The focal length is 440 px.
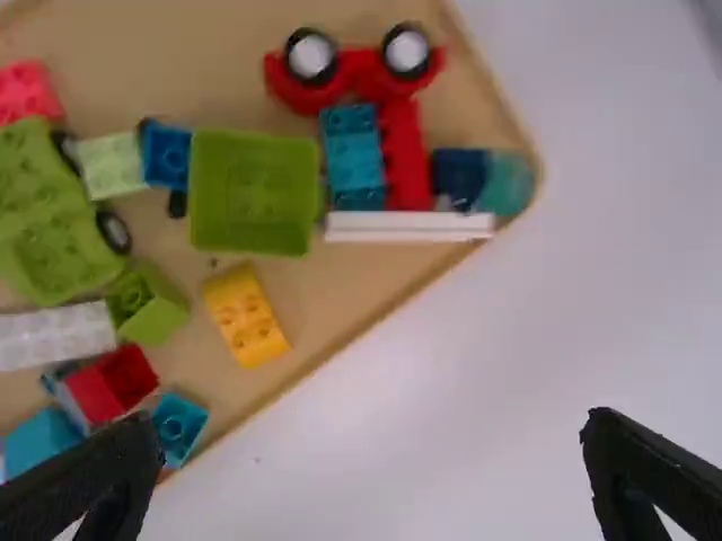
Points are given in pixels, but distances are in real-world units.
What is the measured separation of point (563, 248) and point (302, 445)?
23.3 cm

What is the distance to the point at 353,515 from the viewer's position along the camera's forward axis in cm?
31.9

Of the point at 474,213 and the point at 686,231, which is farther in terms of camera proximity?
the point at 686,231

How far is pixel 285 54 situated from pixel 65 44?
0.141 m

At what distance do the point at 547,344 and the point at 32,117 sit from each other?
0.355m

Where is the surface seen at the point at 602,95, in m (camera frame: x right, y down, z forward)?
(0.165, -0.128, 0.310)

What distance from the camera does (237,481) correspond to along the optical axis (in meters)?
0.303

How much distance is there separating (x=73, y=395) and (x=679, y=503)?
0.289m

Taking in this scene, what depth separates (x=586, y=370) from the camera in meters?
0.334

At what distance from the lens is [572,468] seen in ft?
1.124

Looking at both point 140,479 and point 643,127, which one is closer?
point 140,479

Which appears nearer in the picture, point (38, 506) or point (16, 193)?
point (38, 506)

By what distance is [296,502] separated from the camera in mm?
311

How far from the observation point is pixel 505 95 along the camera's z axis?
0.285m

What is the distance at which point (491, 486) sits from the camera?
333 millimetres

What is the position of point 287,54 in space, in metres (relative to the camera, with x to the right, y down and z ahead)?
(-0.041, -0.108, 0.215)

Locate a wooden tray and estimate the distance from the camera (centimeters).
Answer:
(339,294), 29.4 centimeters

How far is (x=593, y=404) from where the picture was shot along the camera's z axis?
1.111 ft
